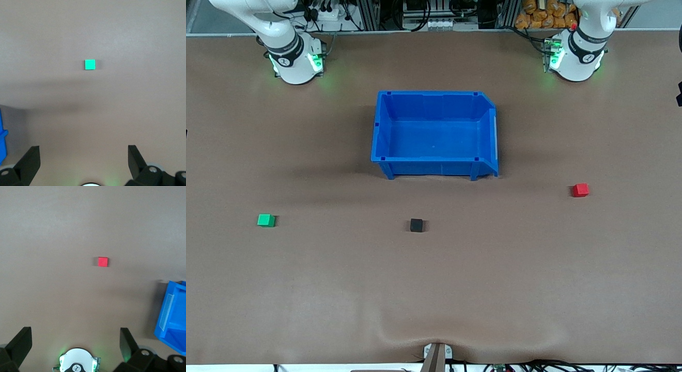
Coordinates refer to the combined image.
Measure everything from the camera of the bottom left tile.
The photo places the red cube seen at (102,262) at a depth of 60.3 centimetres.
The camera sees the surface at (2,233) at a depth of 60.4 centimetres.
From where the picture was taken, the surface at (94,329) is about 69.3 centimetres away.
